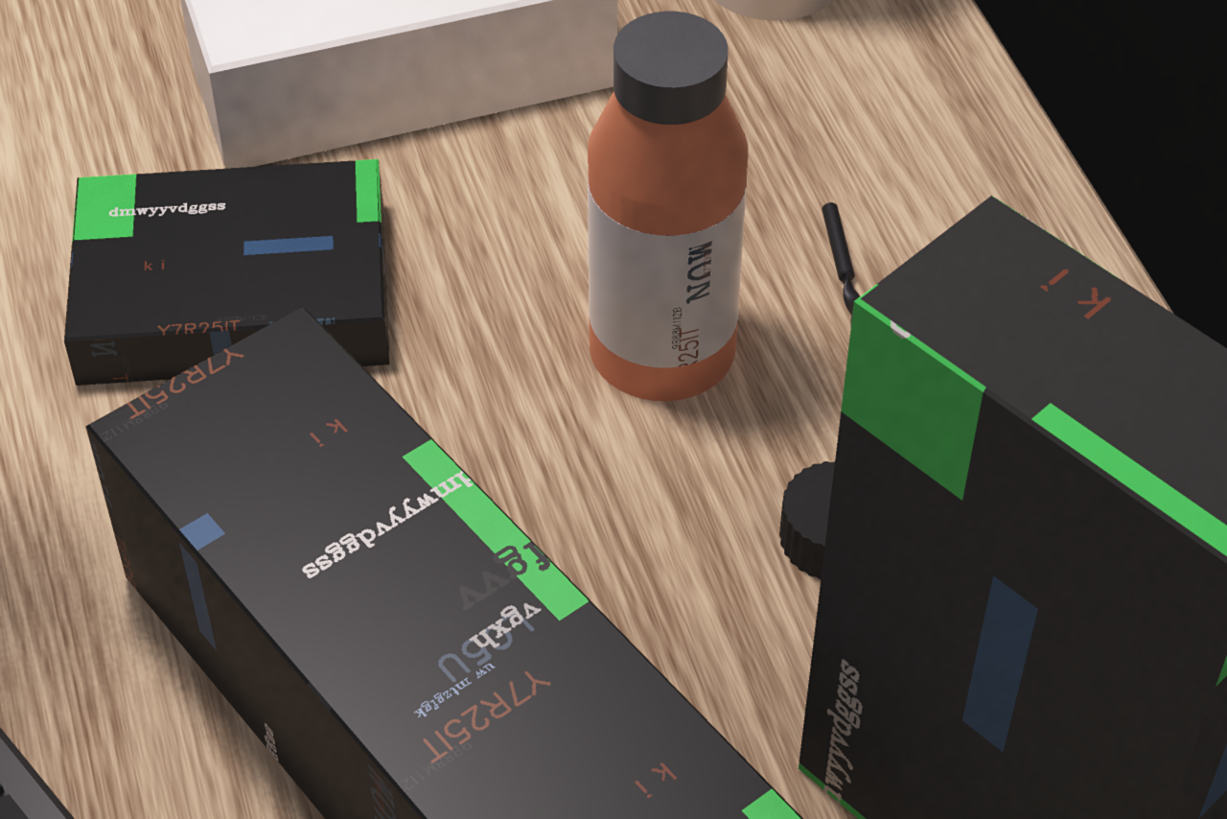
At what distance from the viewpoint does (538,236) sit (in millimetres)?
729

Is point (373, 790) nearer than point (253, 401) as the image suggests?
Yes

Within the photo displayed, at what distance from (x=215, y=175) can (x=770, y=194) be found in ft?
0.57

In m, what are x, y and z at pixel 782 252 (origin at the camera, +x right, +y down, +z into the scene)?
(0.052, -0.049, 0.725)

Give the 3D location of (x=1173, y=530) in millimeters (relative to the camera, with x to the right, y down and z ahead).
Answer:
(104, 22, 433)

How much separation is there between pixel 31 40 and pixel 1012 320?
0.44m

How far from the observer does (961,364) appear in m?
0.46

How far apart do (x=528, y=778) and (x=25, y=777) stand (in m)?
0.14

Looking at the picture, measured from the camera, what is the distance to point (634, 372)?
2.226 ft

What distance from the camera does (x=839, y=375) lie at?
69.2 cm

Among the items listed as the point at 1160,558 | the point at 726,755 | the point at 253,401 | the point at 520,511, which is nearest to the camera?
the point at 1160,558

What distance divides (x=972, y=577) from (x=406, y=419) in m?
0.17

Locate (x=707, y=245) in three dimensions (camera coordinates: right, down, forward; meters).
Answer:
(0.026, -0.045, 0.640)

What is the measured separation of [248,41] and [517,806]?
296 millimetres

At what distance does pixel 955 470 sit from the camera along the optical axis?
47.5cm

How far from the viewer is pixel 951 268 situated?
18.64 inches

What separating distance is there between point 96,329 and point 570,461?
14.2 centimetres

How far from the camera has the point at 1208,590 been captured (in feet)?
1.43

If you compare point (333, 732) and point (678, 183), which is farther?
point (678, 183)

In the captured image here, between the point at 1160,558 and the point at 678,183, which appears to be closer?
the point at 1160,558

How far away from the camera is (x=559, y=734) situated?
53.4 cm

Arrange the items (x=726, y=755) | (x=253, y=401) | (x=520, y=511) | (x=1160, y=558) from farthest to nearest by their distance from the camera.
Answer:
(x=520, y=511) → (x=253, y=401) → (x=726, y=755) → (x=1160, y=558)

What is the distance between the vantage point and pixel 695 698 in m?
0.62
